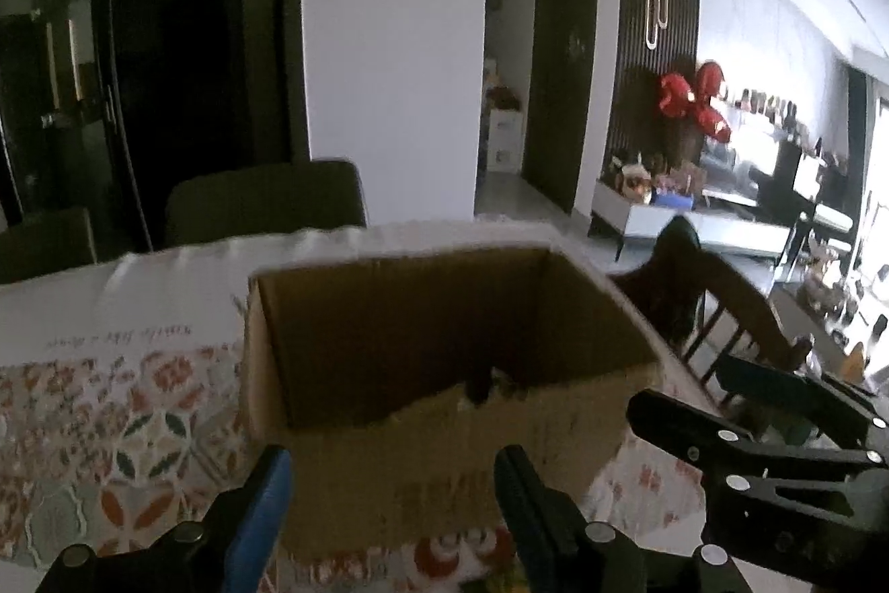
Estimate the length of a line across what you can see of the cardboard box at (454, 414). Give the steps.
Real size ≈ 19.4 cm
Edge pixels: (431, 256), (472, 527)
Size in the image = √((472 - 431)² + (527 - 256)²) = 274 px
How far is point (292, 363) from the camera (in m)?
0.318
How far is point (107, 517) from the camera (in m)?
0.271
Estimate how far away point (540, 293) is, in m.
0.326
